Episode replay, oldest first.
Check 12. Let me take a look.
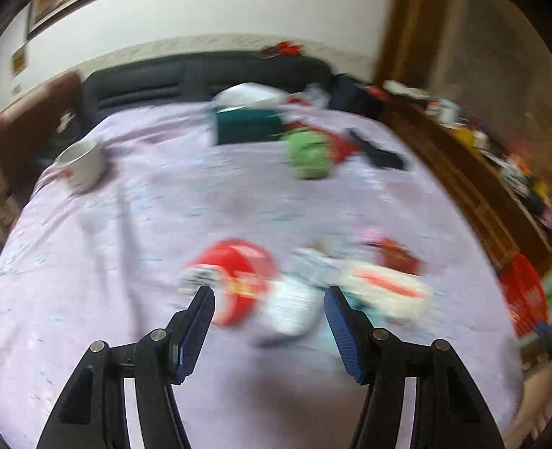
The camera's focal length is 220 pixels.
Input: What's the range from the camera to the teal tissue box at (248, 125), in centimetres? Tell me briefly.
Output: 37.1cm or so.
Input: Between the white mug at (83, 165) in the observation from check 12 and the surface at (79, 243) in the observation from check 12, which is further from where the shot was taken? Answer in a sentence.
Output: The white mug at (83, 165) in the observation from check 12 is further away.
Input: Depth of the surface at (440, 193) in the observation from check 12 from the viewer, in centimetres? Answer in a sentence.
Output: The camera is 39.7cm from the surface at (440, 193) in the observation from check 12.
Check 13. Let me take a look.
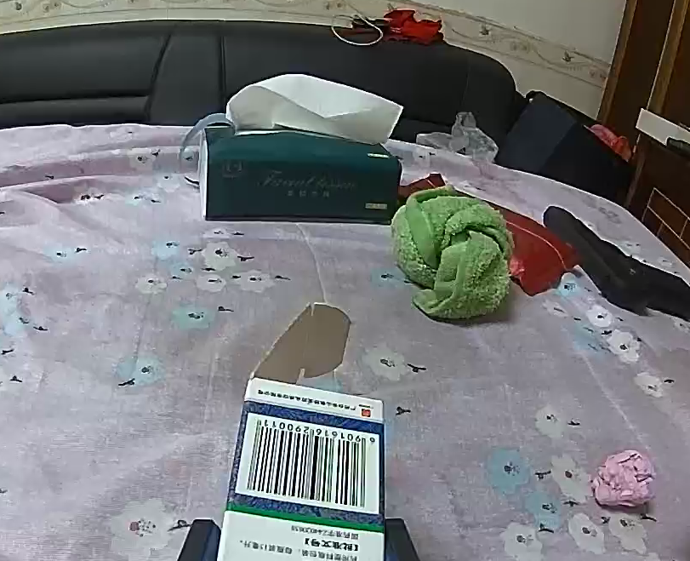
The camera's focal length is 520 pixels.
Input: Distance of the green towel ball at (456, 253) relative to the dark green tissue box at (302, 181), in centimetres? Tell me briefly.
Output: ~13.0cm
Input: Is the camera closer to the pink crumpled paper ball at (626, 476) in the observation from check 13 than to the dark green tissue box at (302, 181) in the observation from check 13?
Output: yes
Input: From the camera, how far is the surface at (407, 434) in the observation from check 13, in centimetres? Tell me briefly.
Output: 21.4cm or so.
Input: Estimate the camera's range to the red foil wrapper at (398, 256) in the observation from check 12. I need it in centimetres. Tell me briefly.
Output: Estimated at 22.3cm.
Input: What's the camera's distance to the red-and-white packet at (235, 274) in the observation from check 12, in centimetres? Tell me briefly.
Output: 18.6cm or so.
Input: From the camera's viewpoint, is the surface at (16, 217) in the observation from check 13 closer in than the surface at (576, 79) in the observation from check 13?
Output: yes
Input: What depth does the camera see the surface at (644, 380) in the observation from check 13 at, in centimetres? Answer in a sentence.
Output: I'd say 28.8cm.
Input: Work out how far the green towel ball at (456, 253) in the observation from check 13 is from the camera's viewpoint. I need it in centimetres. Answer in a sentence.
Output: Its depth is about 29.4cm.
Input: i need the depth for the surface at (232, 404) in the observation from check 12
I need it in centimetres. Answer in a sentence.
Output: I'd say 13.1cm.
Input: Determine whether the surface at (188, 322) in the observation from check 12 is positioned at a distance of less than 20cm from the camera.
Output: yes
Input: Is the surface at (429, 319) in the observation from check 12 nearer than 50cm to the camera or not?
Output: yes
